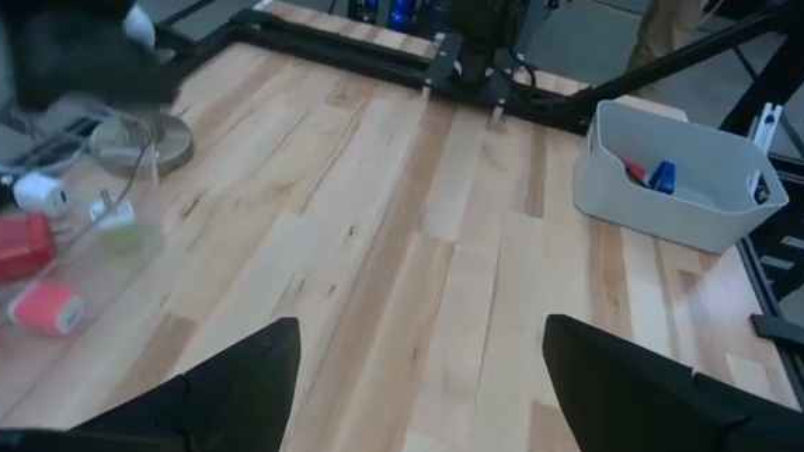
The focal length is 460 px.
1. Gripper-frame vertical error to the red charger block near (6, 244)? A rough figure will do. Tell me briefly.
Shift 54 mm down.
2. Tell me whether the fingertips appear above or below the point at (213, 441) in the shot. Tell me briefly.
In the shot, the fingertips are above the point at (213, 441).
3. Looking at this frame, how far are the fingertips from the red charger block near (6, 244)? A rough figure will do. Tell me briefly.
The gap is 389 mm.
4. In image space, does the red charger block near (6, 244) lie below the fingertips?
No.
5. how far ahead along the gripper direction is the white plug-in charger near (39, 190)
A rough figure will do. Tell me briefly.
Estimated 288 mm.
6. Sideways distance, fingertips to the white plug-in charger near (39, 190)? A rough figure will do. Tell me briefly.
312 mm left, roughly.
